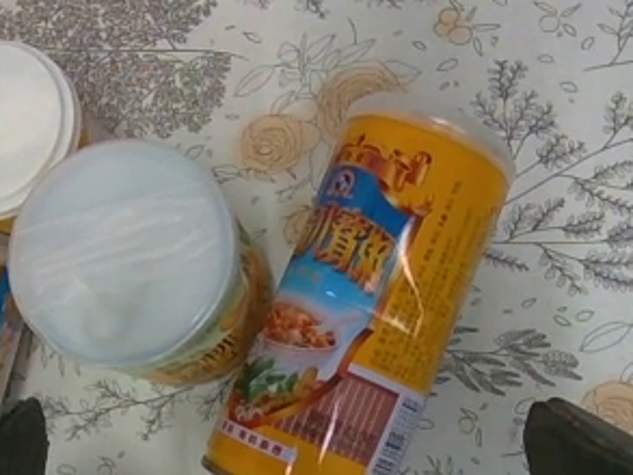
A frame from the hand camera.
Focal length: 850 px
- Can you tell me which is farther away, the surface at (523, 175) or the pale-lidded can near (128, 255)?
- The surface at (523, 175).
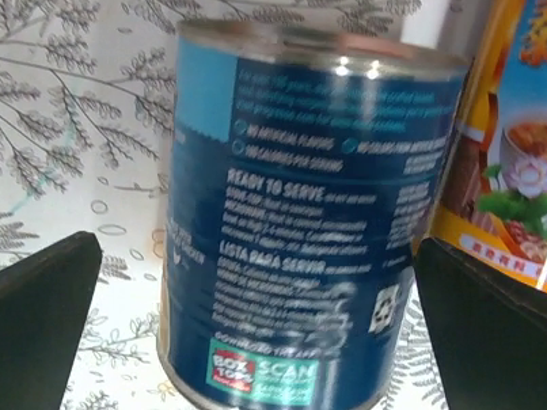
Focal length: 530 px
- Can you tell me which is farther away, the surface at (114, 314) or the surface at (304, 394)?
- The surface at (114, 314).
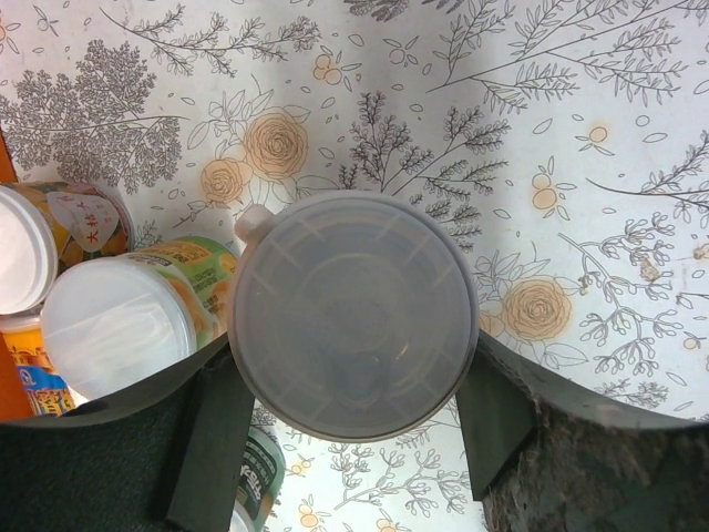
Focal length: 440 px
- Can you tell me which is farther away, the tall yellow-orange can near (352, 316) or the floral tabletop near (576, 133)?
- The floral tabletop.
